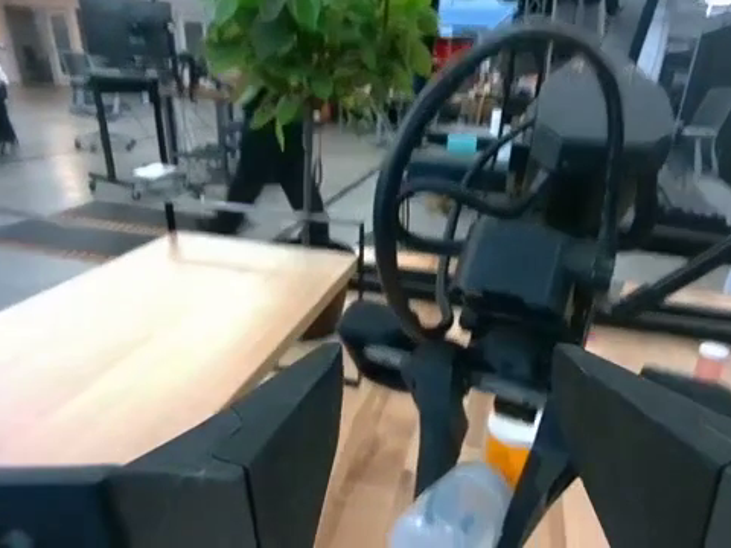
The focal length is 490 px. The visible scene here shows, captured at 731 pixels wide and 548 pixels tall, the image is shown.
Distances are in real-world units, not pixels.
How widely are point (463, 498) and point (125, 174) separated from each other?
4.62 metres

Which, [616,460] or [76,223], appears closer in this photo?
[616,460]

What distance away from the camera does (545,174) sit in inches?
8.80

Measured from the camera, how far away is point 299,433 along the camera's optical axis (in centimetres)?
7.6

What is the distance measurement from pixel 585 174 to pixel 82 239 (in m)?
3.46

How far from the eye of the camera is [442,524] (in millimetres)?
185

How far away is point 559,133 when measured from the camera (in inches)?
8.14

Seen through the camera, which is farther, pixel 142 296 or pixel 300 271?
pixel 300 271

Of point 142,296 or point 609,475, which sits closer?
point 609,475

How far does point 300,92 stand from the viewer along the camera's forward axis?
1.513 feet

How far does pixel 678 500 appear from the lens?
6.1cm

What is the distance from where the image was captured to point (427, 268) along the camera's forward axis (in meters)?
0.78

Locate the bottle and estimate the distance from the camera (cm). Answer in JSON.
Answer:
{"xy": [465, 503], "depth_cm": 19.5}

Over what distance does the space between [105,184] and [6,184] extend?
2.446ft

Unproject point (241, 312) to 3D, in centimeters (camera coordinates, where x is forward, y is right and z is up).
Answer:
(35.3, -8.6, -2.7)

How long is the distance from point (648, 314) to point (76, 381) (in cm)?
64.4

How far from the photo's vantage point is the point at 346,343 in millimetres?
266

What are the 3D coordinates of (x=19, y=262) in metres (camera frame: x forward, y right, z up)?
(2.831, -1.885, 0.062)
